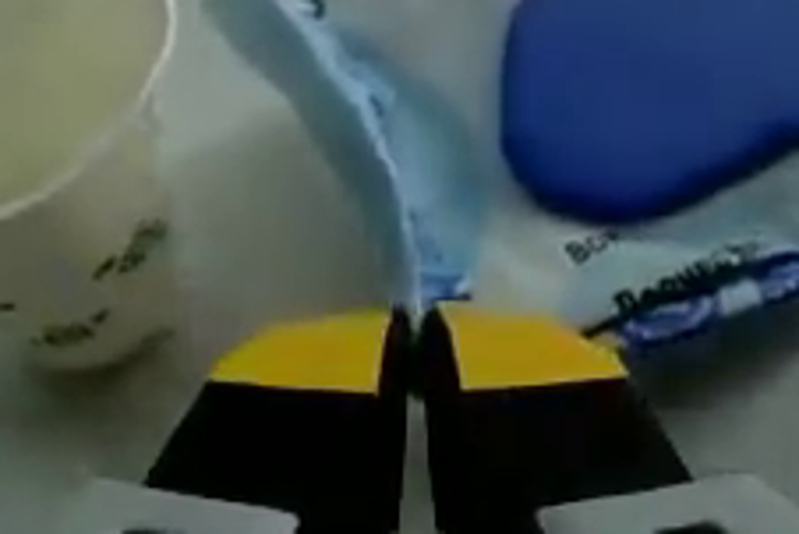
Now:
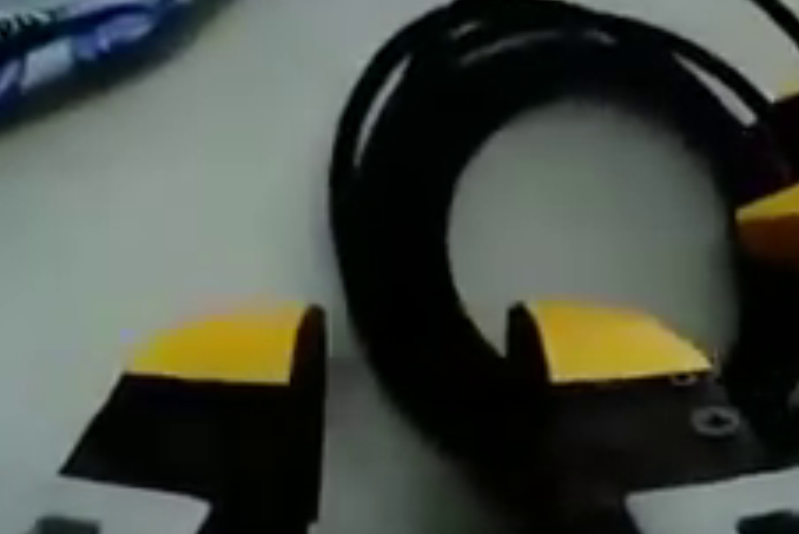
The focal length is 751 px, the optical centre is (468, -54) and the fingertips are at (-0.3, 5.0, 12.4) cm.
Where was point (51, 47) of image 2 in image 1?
[739, 286]
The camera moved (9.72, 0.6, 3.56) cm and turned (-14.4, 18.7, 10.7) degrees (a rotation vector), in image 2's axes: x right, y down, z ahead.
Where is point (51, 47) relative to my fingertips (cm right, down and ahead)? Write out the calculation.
Match in image 1: (739, 286)
Lens distortion: too large to triangulate
Depth by eye ≈ 13.0 cm
Right of the camera ≈ -8.2 cm
Down from the camera ≈ 2.0 cm
From the fingertips = (right, down, depth) - fingertips = (-8.2, 2.0, 13.0) - (-0.3, 5.0, 12.4) = (-7.9, -3.0, 0.6) cm
Between the fingers? no
